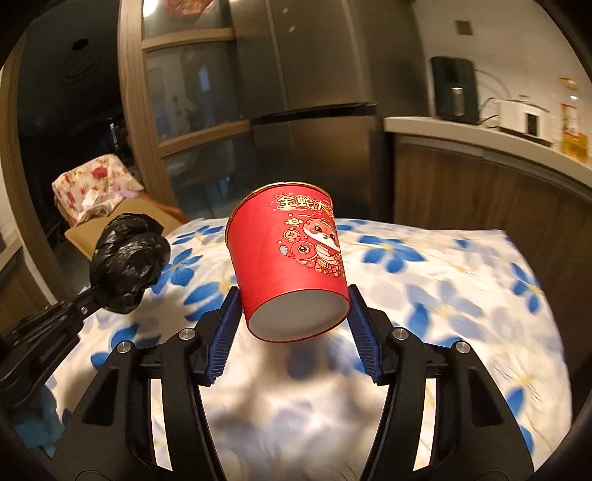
### Find the distance between the red paper cup at 282,242 and the camera. Use a full sentence.
From where the picture was taken, the red paper cup at 282,242 is about 10.5 cm away.

### What width must the gripper clear to close on the red paper cup at 282,242? Use a full sentence.
The red paper cup at 282,242 is approximately 5.6 cm in width.

### If you measured the red paper cup at 282,242 with a tape, what would you get along its longest side? Use a full sentence.
The overall length of the red paper cup at 282,242 works out to 9.0 cm.

### In this picture, how far from the camera is the grey fridge at 325,69? Use a full sentence.
From the lens, the grey fridge at 325,69 is about 58.3 cm away.

